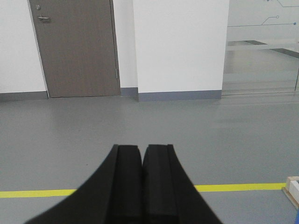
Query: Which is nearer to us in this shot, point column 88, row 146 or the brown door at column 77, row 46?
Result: Point column 88, row 146.
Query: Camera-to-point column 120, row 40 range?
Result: 2.67 metres.
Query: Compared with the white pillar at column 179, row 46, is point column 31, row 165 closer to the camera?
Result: Yes.
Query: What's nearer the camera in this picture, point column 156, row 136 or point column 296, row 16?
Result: Point column 156, row 136.
